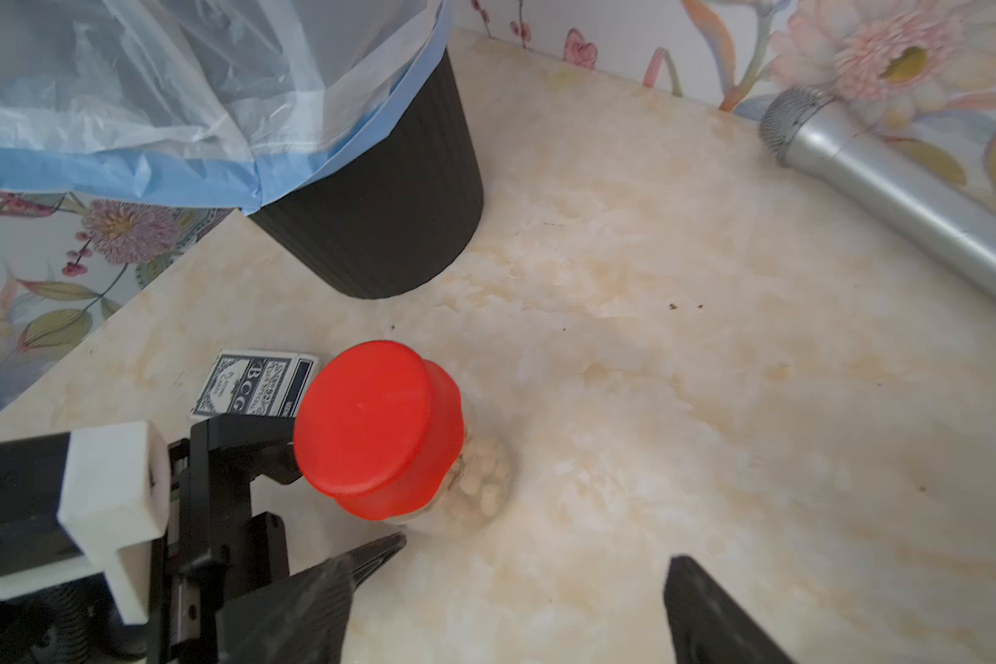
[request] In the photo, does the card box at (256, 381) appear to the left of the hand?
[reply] Yes
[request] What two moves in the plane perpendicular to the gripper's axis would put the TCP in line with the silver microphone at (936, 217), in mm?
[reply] The gripper should go 263 millimeters right and 44 millimeters up.
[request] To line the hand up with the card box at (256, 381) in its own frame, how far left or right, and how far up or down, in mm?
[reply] The alignment correction needed for the card box at (256, 381) in the gripper's frame is 215 millimeters left and 88 millimeters down.
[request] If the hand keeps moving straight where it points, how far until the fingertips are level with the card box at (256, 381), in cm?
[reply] The card box at (256, 381) is 23.8 centimeters ahead.
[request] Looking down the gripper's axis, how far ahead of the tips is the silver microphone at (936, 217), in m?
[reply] Around 0.200 meters to go.
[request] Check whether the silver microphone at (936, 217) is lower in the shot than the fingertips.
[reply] No.
